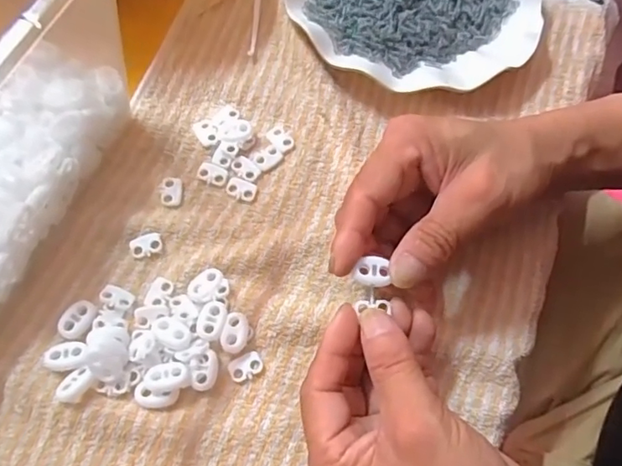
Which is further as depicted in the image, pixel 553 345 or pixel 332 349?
pixel 553 345

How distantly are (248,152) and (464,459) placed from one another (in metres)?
0.218

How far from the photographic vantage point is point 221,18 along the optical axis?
1.242ft

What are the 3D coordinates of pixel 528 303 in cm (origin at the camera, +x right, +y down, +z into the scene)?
(12.9, 4.2, 31.7)

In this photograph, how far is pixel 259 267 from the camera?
31.3 centimetres

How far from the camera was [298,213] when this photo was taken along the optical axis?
1.089 feet

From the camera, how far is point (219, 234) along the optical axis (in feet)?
1.050

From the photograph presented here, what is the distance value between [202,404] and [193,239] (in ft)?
0.311

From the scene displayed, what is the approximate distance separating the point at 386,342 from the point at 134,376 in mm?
137

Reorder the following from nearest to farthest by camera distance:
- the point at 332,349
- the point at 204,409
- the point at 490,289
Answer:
the point at 332,349, the point at 204,409, the point at 490,289

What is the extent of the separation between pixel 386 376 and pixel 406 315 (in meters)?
0.042

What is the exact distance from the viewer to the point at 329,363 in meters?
0.251

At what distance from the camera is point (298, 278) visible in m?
0.316

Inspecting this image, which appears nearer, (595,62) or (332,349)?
(332,349)

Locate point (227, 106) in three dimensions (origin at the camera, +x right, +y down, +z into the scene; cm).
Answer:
(-5.5, -8.3, 35.2)

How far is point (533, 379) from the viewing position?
40.5cm

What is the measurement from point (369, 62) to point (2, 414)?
0.971ft

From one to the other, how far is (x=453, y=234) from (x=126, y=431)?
7.66 inches

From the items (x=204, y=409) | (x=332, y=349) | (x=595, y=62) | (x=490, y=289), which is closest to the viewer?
(x=332, y=349)

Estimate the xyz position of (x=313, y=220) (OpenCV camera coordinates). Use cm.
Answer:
(0.1, -0.7, 32.8)

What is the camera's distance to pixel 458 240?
264mm

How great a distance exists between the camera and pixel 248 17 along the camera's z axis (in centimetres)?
38.1

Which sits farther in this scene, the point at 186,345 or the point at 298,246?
the point at 298,246
